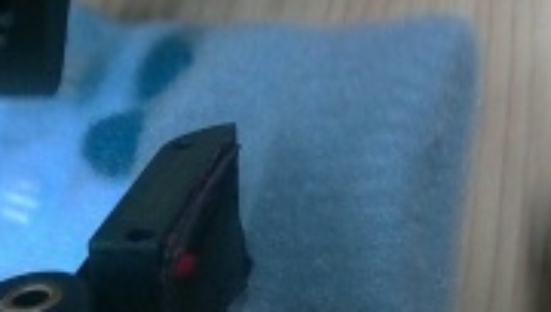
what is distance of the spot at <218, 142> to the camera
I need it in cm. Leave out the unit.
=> 9.4
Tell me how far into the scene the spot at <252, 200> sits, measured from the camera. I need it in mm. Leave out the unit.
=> 108
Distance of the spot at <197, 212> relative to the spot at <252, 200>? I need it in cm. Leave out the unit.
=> 2.9
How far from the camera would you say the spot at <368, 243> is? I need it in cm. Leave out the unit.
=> 11.2
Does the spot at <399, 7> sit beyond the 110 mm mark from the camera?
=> Yes.
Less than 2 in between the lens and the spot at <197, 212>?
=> No.
